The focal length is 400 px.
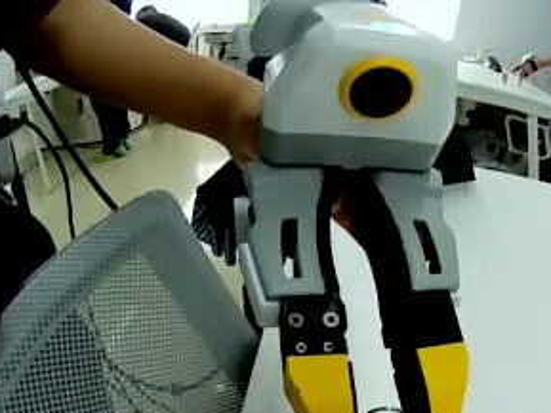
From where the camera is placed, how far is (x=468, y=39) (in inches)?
152.51

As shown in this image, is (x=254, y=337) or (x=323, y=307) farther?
(x=254, y=337)

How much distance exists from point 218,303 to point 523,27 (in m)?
4.700

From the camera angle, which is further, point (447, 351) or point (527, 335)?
point (527, 335)

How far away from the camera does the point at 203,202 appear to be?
42.72 inches

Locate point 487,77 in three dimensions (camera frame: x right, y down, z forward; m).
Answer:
(1.280, -0.931, 2.300)

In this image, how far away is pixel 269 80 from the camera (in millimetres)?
156

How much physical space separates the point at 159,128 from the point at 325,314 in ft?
12.872

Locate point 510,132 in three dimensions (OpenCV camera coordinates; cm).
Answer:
(132.3, -51.6, 208.1)

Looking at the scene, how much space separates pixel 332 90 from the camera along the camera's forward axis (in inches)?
5.45

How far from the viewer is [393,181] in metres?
0.168

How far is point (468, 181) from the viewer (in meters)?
0.675

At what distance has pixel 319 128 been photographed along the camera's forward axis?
0.151 meters

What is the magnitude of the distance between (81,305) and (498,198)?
0.639 meters

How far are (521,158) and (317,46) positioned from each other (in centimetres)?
268.1

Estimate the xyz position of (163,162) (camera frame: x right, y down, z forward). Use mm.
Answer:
(-852, -360, 2963)

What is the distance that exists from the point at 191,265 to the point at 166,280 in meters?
0.025

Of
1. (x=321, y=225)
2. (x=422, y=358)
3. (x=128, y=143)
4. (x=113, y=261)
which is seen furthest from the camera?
(x=128, y=143)

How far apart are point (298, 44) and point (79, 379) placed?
0.738ft

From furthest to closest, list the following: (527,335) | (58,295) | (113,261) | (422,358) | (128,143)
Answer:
(128,143) → (527,335) → (113,261) → (58,295) → (422,358)

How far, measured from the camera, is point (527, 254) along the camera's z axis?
46.7 cm

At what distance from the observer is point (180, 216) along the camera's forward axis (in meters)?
0.312

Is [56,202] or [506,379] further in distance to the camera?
[56,202]
